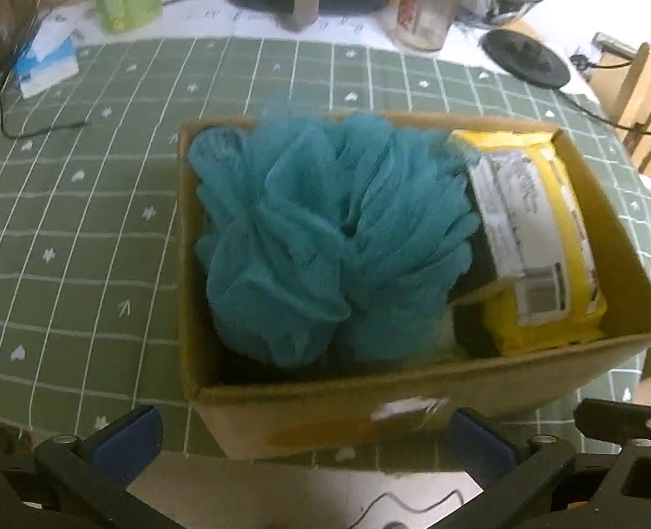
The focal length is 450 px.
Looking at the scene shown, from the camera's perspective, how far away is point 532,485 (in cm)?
7.1

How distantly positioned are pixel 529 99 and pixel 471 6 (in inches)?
7.46

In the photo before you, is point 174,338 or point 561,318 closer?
point 561,318

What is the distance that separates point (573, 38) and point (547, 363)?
1061 mm

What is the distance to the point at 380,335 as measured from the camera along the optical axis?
18.7 centimetres

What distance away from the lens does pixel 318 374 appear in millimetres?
198

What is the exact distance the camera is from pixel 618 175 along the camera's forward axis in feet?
1.694

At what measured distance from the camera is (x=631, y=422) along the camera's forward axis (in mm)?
140

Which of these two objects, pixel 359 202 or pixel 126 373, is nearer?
pixel 359 202

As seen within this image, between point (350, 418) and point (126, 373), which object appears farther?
point (126, 373)

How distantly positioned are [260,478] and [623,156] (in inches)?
38.71

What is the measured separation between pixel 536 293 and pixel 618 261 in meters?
0.074

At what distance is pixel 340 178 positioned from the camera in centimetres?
16.2

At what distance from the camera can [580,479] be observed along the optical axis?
0.252 feet

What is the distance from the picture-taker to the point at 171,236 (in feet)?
1.283

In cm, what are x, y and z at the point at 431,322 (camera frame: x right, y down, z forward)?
(4.7, 2.5, 19.2)

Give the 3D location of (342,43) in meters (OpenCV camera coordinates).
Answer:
(0.027, -0.312, 0.577)

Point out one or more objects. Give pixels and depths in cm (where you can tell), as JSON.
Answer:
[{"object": "teal mesh bath sponge", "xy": [329, 232]}, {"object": "tissue pack", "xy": [47, 63], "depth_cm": 47.4}, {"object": "yellow soft pack", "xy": [533, 244], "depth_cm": 23.6}, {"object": "cardboard box", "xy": [431, 394], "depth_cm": 19.9}]
